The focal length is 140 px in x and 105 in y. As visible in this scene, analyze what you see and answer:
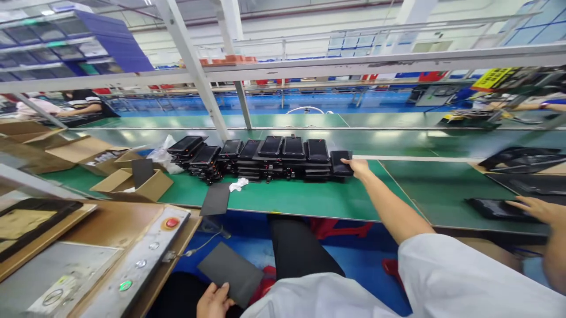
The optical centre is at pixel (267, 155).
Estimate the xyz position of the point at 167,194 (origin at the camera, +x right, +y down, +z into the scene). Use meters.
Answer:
(-0.542, 0.279, 0.750)

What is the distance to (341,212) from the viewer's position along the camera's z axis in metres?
0.59

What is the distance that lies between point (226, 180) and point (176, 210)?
0.24 meters

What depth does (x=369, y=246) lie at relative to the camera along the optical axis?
864 mm

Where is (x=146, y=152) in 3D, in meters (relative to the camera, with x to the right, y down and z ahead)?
(-0.704, -0.025, 0.799)

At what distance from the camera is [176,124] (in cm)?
688.8

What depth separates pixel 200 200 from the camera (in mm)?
719

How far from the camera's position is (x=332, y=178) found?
2.083ft

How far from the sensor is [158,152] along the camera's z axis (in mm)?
661

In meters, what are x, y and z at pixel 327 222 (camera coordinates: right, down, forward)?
(0.394, 0.591, 0.911)

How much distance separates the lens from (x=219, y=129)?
0.69 m

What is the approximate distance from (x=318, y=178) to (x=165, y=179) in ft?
2.29

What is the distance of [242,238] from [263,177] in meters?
0.81

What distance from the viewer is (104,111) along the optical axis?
1866mm

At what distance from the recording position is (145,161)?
62.4 centimetres
